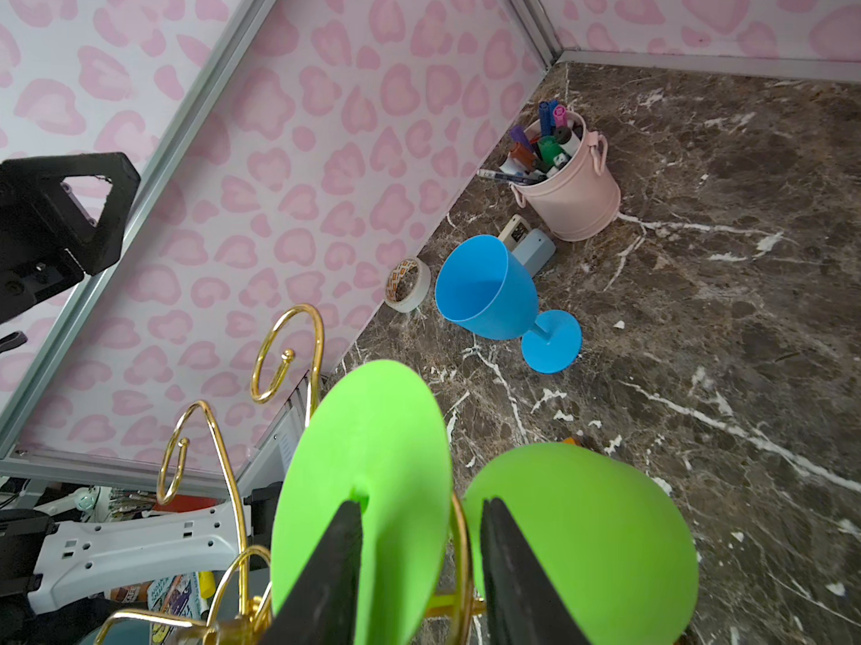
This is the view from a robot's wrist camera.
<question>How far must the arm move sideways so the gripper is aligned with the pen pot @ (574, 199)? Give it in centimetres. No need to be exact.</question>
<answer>17cm right</answer>
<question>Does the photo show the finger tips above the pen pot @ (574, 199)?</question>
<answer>No</answer>
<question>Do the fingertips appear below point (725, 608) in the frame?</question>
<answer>No</answer>
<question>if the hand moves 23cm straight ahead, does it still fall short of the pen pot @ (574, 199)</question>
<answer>Yes</answer>
